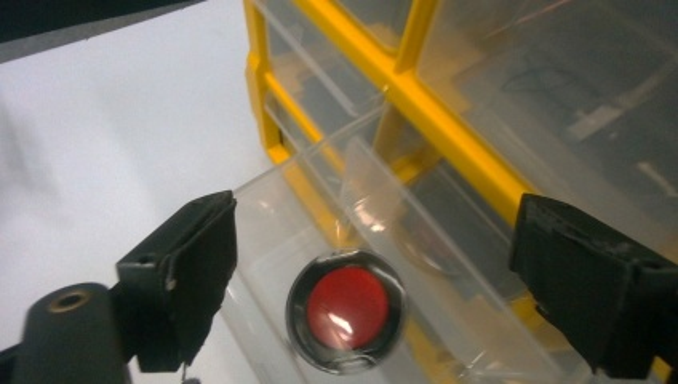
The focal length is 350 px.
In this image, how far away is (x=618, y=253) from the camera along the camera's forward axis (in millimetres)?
63

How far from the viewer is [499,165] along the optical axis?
12.0 cm

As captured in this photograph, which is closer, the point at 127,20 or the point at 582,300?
the point at 582,300

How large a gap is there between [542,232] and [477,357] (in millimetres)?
111

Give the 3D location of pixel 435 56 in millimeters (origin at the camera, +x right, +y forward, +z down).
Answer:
(36, 127, -49)

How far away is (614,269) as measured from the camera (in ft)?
0.20

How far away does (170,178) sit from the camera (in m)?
0.35

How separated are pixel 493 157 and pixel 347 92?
0.07 metres

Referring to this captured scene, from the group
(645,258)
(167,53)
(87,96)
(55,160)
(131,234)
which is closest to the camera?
(645,258)

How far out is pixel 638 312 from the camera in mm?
60

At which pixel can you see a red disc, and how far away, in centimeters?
(347,309), 17.9 centimeters

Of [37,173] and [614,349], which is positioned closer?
[614,349]

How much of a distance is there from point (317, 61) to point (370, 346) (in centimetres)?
14.2

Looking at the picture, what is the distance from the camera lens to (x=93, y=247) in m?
0.31

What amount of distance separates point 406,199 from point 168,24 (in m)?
0.47

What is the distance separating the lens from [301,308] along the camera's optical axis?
0.587ft

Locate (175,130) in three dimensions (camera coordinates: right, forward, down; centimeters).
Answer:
(-17.9, 37.9, -6.7)

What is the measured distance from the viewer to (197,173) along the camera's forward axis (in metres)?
0.35
